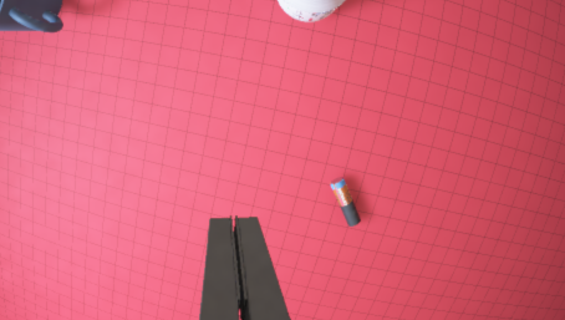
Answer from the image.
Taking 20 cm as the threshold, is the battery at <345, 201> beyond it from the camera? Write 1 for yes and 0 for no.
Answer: 1
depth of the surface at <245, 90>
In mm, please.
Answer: 374 mm
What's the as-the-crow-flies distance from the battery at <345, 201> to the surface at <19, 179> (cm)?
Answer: 38.3 cm
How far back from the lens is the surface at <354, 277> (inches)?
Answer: 16.8 in
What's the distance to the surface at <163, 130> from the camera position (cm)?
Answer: 38.7 cm
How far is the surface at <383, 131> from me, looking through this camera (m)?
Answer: 0.381 m
